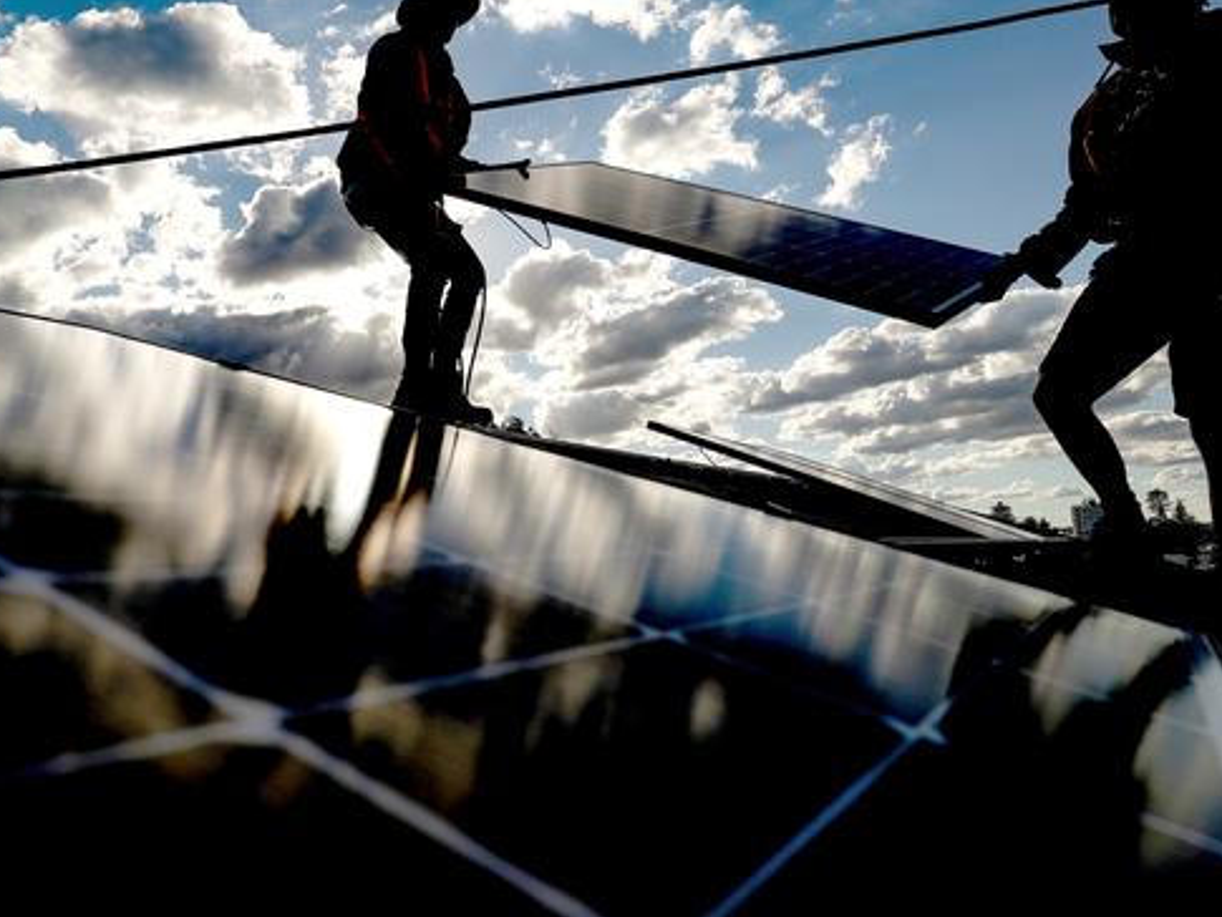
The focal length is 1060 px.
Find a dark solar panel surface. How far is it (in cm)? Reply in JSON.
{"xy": [747, 235], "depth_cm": 389.5}
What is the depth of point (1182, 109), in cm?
256.2
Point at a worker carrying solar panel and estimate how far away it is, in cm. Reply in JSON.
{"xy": [1172, 233], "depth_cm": 255.0}
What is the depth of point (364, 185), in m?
3.90
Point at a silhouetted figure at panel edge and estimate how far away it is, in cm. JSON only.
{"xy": [414, 185], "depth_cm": 383.3}
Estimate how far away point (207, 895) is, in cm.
72.4
